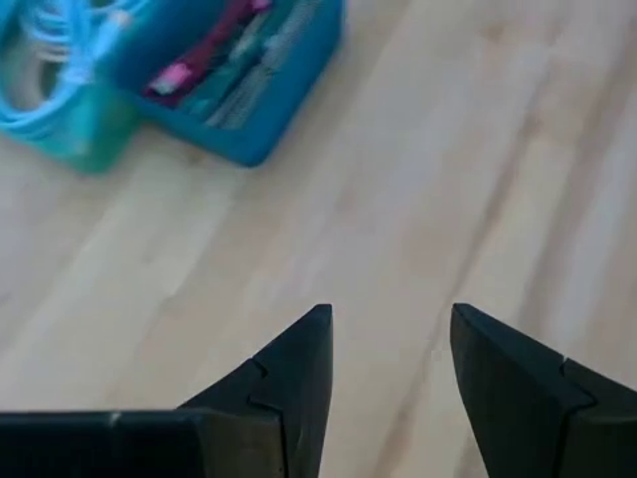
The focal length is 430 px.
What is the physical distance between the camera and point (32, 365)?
1.104 feet

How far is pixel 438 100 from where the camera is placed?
0.364m

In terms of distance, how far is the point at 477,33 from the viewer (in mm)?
382

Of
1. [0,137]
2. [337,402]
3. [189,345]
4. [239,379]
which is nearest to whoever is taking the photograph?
[239,379]

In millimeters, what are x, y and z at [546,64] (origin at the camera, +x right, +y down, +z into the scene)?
(199, -153, 361)

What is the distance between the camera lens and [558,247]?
1.009 feet

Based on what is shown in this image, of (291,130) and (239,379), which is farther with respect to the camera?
(291,130)

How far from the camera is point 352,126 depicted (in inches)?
14.47

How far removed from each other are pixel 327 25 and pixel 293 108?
0.073m

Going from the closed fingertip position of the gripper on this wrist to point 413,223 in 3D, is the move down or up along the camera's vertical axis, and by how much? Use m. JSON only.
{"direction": "up", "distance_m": 0.032}

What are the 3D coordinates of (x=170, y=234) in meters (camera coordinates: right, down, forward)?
(-0.119, -0.004, 0.357)

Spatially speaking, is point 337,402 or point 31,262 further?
point 31,262

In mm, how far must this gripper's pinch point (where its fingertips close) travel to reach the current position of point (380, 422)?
208

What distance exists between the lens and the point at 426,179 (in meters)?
0.341

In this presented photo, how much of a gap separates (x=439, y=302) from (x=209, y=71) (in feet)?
0.898

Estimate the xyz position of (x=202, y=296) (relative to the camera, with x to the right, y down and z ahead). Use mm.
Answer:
(-88, 44, 335)

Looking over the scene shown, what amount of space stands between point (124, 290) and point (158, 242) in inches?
1.77

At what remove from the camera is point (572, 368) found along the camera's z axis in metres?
0.068

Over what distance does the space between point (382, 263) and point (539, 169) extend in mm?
147

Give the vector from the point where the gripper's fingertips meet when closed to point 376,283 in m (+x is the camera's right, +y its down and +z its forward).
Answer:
(0.025, 0.013, 0.211)

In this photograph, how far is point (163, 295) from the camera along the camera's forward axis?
34.0 cm

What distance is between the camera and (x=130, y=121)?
0.385m

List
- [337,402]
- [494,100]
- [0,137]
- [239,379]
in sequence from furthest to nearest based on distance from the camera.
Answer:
[0,137], [494,100], [337,402], [239,379]

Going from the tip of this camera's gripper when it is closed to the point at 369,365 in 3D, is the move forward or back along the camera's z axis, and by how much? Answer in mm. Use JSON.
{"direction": "forward", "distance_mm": 192}

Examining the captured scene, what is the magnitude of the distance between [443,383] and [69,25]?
38.9 cm

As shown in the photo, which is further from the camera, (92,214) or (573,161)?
(92,214)

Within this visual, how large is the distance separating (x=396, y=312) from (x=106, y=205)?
257 millimetres
